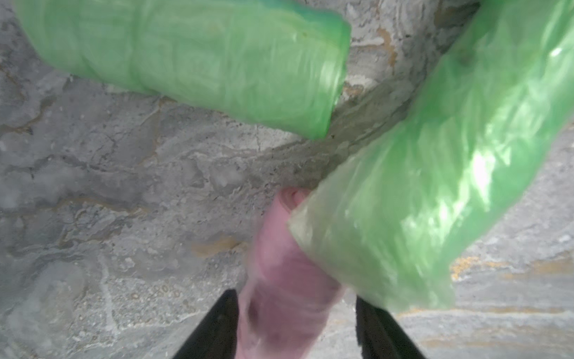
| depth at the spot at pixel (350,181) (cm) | 7.4 |
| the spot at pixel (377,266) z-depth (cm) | 7.0 |
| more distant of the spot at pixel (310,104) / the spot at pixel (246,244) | spot at pixel (246,244) |
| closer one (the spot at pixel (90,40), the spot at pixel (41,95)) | spot at pixel (90,40) |
